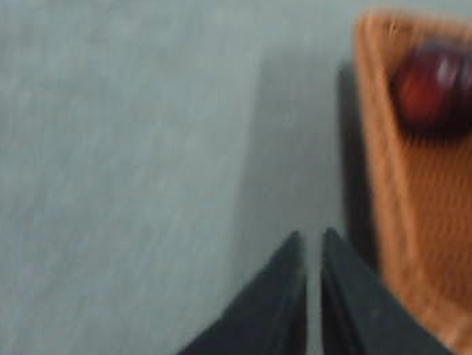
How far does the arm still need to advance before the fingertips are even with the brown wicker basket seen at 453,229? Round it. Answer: Around 18 cm
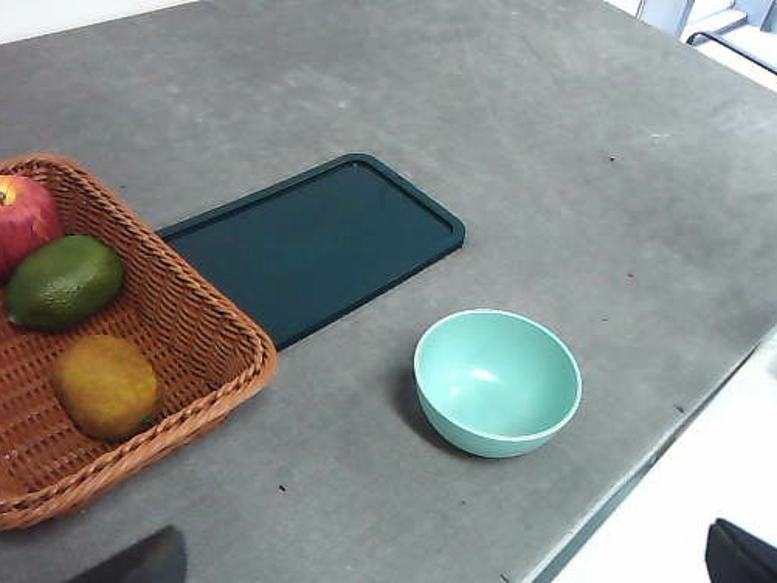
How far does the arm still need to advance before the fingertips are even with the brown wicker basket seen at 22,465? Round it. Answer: Around 28 cm
